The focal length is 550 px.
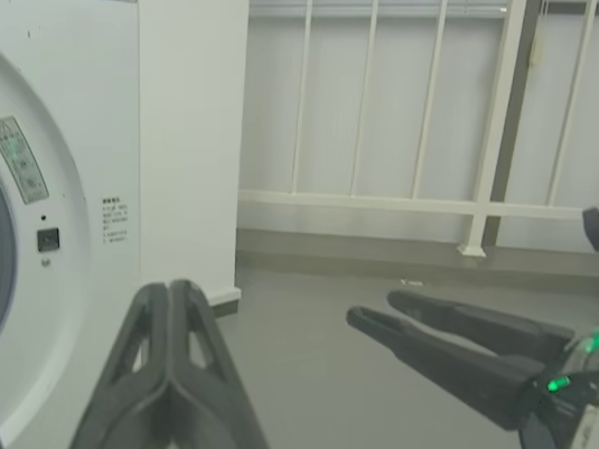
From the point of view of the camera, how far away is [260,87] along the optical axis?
1.743 metres

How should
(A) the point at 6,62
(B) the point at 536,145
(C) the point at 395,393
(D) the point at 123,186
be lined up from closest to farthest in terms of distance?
1. (A) the point at 6,62
2. (D) the point at 123,186
3. (C) the point at 395,393
4. (B) the point at 536,145

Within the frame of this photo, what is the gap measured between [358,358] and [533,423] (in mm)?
1120

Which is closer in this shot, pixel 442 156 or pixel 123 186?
pixel 123 186

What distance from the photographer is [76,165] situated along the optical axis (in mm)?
494

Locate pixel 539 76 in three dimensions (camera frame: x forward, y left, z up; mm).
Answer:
(1647, -619, 389)

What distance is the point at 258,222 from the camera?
6.487ft

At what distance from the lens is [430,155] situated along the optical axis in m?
1.741

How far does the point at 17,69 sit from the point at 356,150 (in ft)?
4.582

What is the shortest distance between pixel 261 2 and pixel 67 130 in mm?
1284

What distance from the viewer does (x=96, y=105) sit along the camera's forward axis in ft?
1.615

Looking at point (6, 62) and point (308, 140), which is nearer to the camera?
point (6, 62)

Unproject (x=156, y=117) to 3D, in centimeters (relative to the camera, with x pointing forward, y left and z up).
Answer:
(120.5, 31.9, 24.1)

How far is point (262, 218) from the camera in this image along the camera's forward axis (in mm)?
1978

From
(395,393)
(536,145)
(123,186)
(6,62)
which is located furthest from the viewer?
(536,145)

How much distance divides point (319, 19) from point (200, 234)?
2.350 ft

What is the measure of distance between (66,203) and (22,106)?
0.327 ft

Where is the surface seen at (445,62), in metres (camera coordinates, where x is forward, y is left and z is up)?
(1.649, -0.382, 0.441)

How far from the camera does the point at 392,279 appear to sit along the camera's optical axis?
1851mm

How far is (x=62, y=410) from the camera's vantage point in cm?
53.6

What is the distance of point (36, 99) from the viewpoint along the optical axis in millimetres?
457

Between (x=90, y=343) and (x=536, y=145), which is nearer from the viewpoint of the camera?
(x=90, y=343)

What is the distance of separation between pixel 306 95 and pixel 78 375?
1325mm
